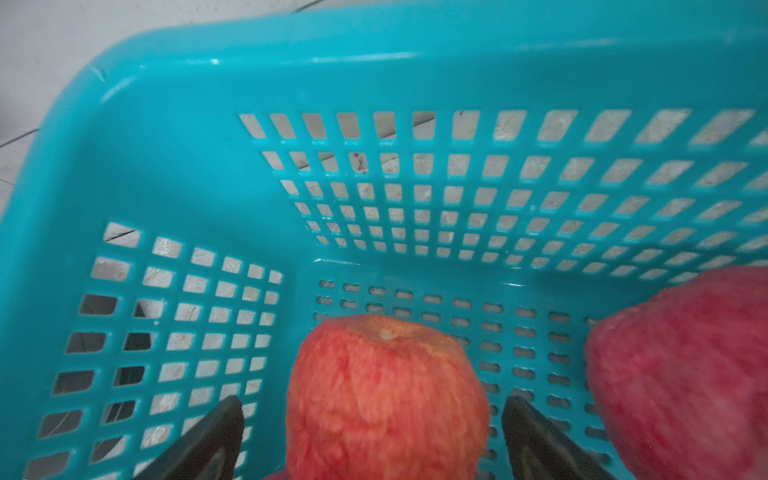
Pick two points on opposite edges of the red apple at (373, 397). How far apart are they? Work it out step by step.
True size ≈ 6.4 cm
Edges: (287, 397), (486, 397)
Apparent size = 486 - 287 = 199 px
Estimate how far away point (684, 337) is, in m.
0.08
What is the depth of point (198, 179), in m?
0.10
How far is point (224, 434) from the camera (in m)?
0.08
